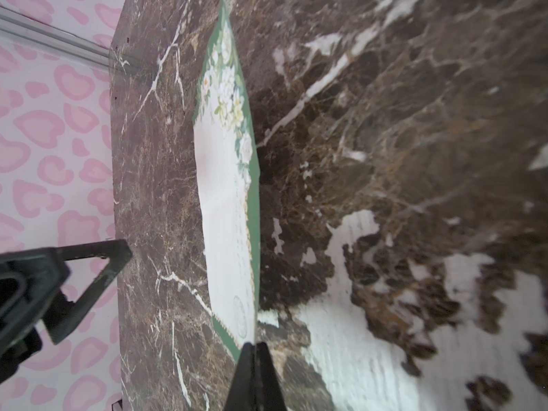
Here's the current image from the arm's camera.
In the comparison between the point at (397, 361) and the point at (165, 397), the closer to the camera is the point at (397, 361).
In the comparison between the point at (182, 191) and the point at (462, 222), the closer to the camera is the point at (462, 222).
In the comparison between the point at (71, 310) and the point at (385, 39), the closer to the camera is the point at (385, 39).
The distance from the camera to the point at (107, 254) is 6.2 inches.
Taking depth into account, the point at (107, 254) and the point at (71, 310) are 1.8 inches apart.
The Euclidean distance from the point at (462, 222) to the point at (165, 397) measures 13.1 inches.
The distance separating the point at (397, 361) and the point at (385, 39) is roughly 4.8 inches.
